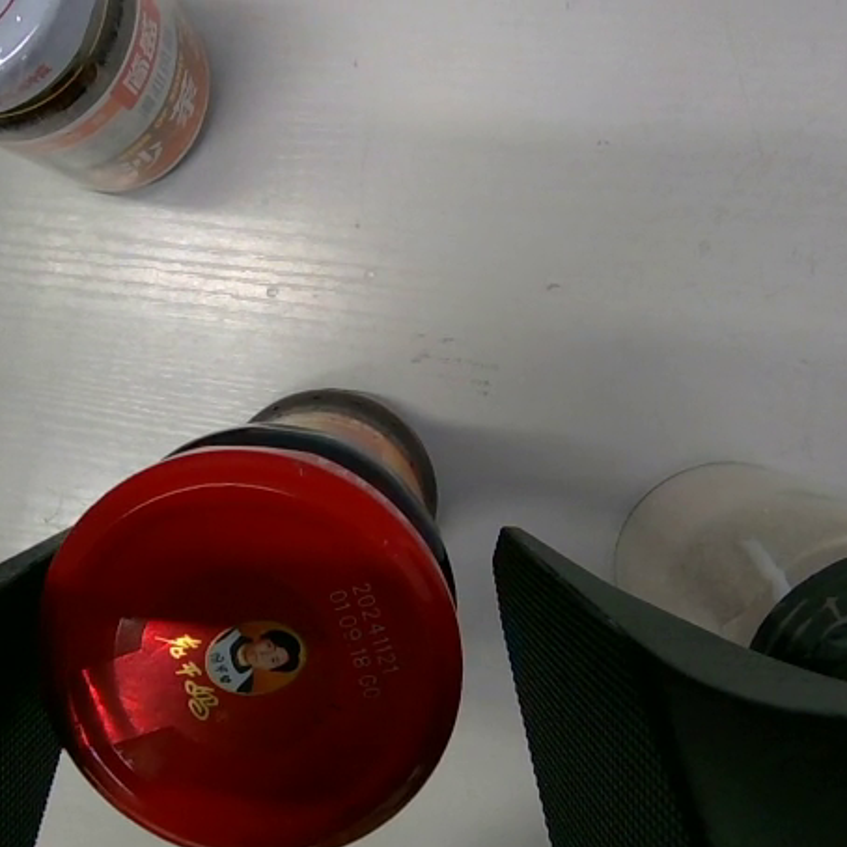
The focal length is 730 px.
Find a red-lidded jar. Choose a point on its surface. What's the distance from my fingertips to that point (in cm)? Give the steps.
Where the fingertips would meet: pixel (296, 537), depth ≈ 14.9 cm
Red-lidded jar: pixel (250, 633), depth ≈ 10.4 cm
Forward = object depth - fingertip depth = 10.4 - 14.9 = -4.5 cm
Right of the fingertips ≈ -0.5 cm
Down from the fingertips ≈ 0.8 cm
Total distance = √(forward² + right² + down²) = √((-4.5)² + (-0.5)² + 0.8²) = 4.6 cm
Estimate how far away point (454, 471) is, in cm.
23.2
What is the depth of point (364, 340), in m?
0.229
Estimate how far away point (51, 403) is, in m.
0.245
